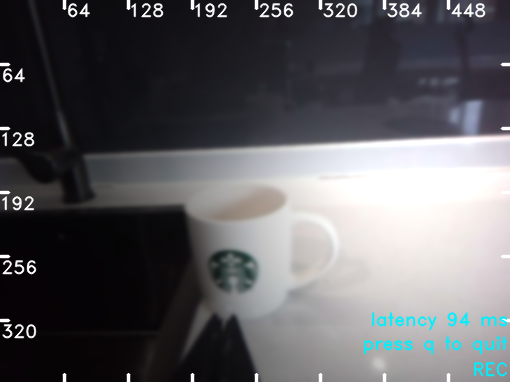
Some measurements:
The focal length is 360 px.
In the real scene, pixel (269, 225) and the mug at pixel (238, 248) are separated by 2.9 centimetres, point to point.
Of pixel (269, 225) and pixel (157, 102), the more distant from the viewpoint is pixel (157, 102).
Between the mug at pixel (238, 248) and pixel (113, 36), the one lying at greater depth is pixel (113, 36).
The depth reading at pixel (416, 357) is 25.1 centimetres.
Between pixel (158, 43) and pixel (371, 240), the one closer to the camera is pixel (371, 240).
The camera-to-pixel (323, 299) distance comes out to 31.7 centimetres.
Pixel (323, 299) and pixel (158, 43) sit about 47.2 centimetres from each other.
